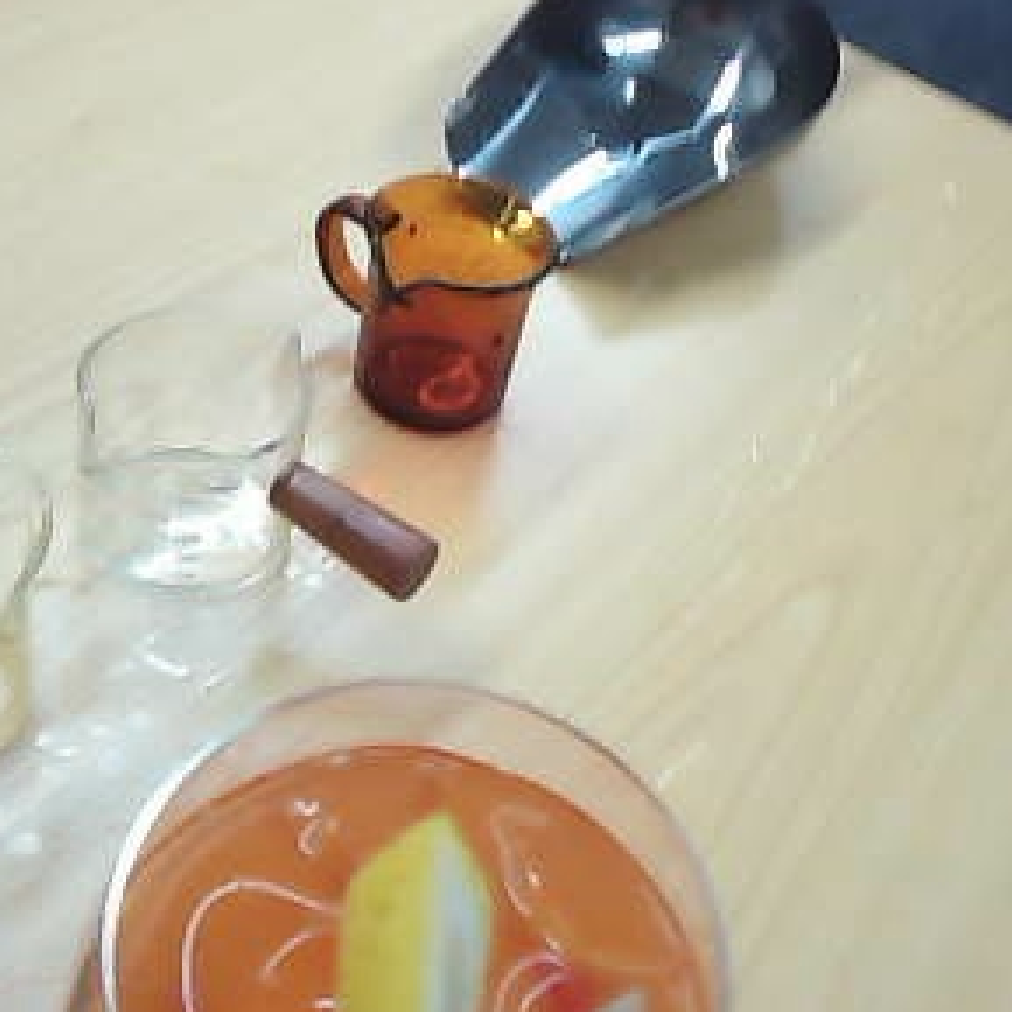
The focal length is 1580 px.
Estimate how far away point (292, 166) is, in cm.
58.3
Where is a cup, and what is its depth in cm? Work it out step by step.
Location: (460, 253)
Endpoints: (414, 175), (488, 416)
Size in the image = sqrt((488 - 414)**2 + (416 - 175)**2) = 252 px
Actual size ~ 7.7 cm
Distance from the camera = focal length * actual size / size in the image = 1580 * 7.7 / 252 = 48.3 cm
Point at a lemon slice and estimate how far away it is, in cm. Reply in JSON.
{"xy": [414, 926], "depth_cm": 9.6}
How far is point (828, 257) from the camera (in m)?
0.615
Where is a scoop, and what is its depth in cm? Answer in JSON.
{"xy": [663, 68], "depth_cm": 64.2}
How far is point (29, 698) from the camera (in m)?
0.403
